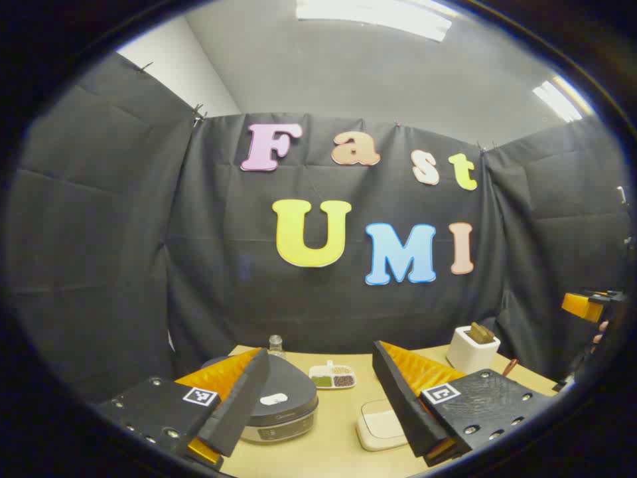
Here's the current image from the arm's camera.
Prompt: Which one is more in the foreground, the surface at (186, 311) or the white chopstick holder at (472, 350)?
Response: The white chopstick holder at (472, 350)

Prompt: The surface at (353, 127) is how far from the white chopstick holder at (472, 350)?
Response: 129.5 centimeters

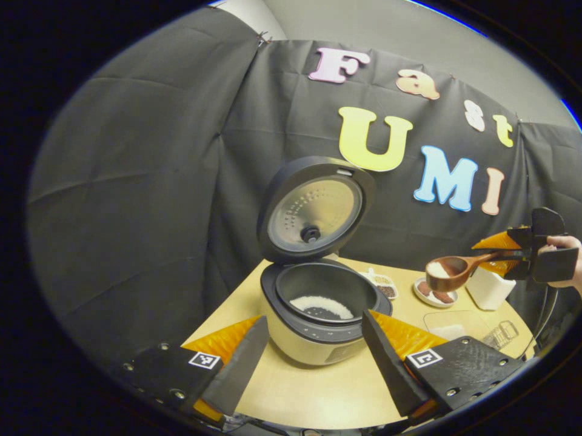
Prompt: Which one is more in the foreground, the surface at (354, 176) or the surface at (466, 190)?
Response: The surface at (354, 176)

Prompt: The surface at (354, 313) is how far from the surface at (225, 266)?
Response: 77.9 centimeters

